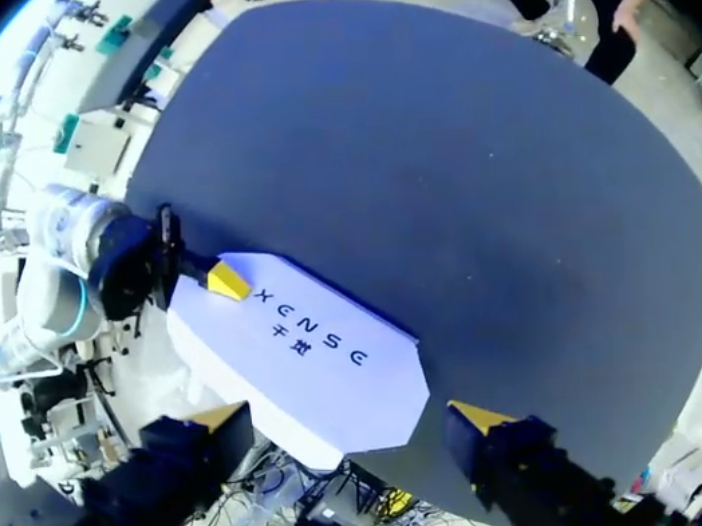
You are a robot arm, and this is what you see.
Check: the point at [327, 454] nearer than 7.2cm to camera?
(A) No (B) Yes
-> A
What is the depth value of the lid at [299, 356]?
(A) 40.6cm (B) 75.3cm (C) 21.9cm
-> C
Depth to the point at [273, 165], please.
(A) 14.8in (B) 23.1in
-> A
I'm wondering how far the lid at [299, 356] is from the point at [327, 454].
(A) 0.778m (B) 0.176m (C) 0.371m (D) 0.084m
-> D
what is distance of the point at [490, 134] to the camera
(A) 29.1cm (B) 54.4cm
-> A
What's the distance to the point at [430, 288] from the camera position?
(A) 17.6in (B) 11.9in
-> B
